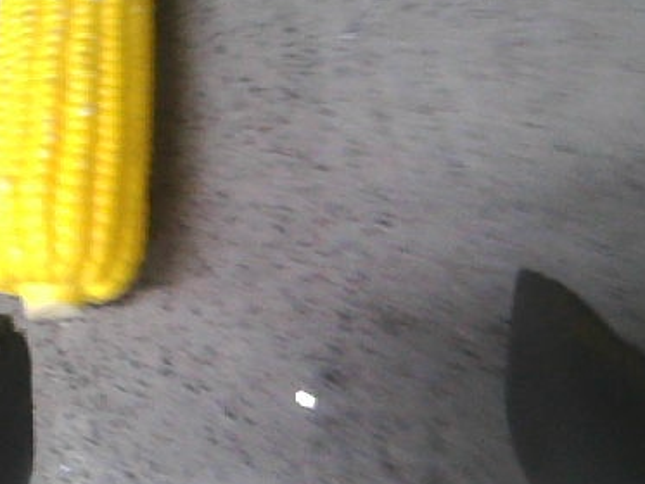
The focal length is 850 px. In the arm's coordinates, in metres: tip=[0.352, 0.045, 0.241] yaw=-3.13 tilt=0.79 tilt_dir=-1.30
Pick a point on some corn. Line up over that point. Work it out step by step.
Corn: pixel (68, 73)
Where the gripper would land: (398, 432)
Gap right in the image ≈ -0.079 m
Gap up in the image ≈ 0.095 m
Image right, in the arm's axes = (cos(yaw), sin(yaw)) = (cos(-3.13), sin(-3.13)) = (-1.000, -0.012)
Image up, in the arm's axes = (-sin(yaw), cos(yaw)) = (0.012, -1.000)
Move = gap right × image right + gap up × image up = -0.079 × (-1.000, -0.012) + 0.095 × (0.012, -1.000) = (0.080, -0.094) m
New position = tip + move = (0.352, 0.045) + (0.080, -0.094) = (0.432, -0.049) m
Length of the move = √(0.080² + (-0.094)²) = 0.123 m
Already lined up (within 0.02 m)? 0.123 ≥ 0.02, so no
